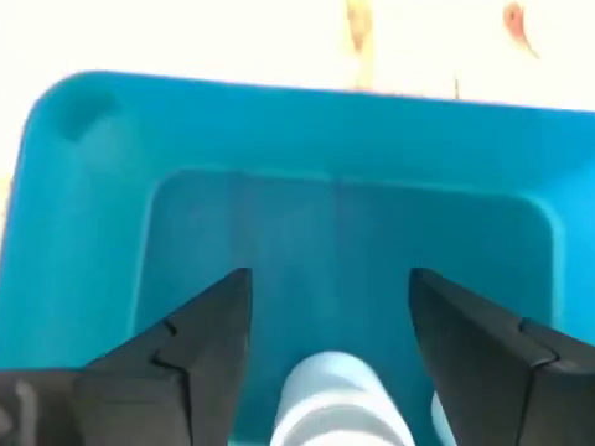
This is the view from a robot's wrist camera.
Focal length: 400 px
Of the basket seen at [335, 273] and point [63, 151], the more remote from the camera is the basket seen at [335, 273].
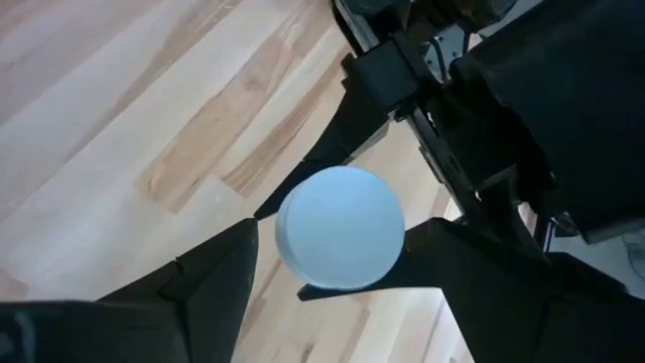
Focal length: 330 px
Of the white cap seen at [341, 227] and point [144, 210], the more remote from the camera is point [144, 210].
